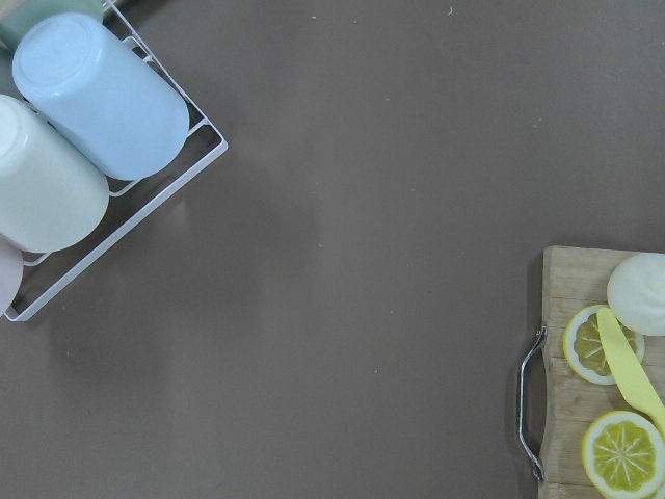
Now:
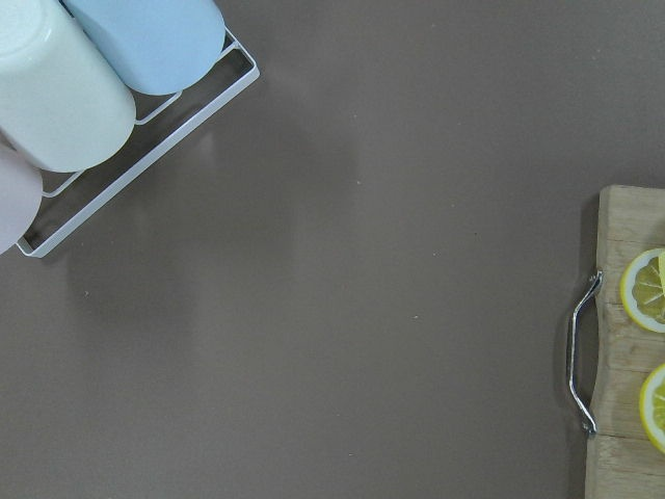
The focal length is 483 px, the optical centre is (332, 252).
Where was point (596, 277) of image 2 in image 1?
[541, 331]
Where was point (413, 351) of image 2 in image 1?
[373, 404]
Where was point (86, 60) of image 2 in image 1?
[60, 159]
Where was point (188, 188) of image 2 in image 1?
[162, 253]
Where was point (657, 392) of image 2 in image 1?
[597, 442]
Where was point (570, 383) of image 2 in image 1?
[520, 432]
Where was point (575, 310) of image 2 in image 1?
[522, 363]
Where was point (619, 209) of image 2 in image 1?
[560, 268]
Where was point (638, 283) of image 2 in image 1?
[579, 338]
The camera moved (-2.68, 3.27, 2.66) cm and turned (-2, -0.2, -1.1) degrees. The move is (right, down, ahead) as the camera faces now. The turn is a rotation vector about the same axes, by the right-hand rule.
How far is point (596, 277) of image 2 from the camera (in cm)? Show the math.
Same point in image 1: (541, 331)
Lens distortion: small
With the camera's turn undone = (541, 331) rotated by (2, 0.2, 1.1) degrees = (541, 318)
Parallax in x = 541 − 596 = -55 px
Pixels from centre = 541 − 332 = 209 px
Depth = (focal length × move right − pixels from centre × move ahead) ÷ parallax = (483 × (-2.68) − 209 × 2.66) ÷ (-55) = (-1294.44 − 555.94) ÷ (-55) = -1850.38 ÷ (-55) = 33.6 cm
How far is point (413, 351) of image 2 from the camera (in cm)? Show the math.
Same point in image 1: (373, 404)
Lens distortion: small
With the camera's turn undone = (373, 404) rotated by (2, 0.2, 1.1) degrees = (372, 386)
Parallax in x = 372 − 413 = -41 px
Pixels from centre = 372 − 332 = 40 px
Depth = (focal length × move right − pixels from centre × move ahead) ÷ parallax = (483 × (-2.68) − 40 × 2.66) ÷ (-41) = (-1294.44 − 106.4) ÷ (-41) = -1400.84 ÷ (-41) = 34.2 cm
